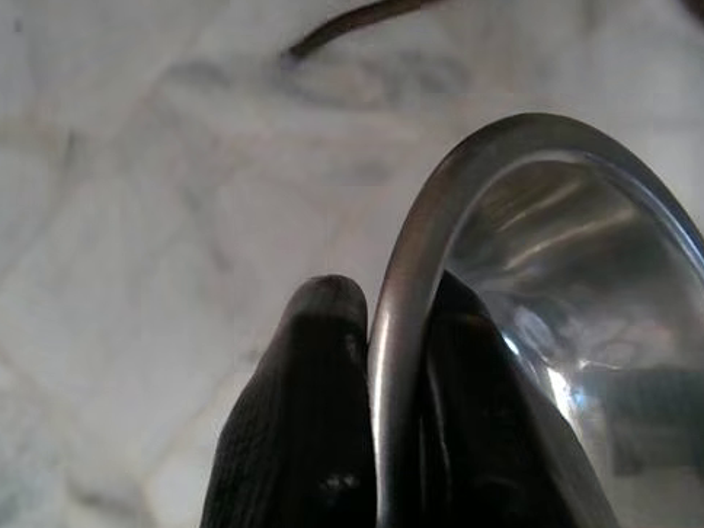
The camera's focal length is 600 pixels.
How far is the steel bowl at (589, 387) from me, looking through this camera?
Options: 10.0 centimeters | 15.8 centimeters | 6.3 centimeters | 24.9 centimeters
15.8 centimeters
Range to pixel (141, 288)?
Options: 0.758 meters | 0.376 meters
0.758 meters
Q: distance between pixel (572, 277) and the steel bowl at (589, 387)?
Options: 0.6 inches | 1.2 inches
1.2 inches
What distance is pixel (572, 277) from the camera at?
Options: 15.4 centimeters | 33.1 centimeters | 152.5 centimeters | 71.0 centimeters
15.4 centimeters
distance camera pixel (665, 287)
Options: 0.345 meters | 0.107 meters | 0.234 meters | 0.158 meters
0.158 meters
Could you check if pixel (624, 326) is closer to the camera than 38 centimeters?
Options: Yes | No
Yes
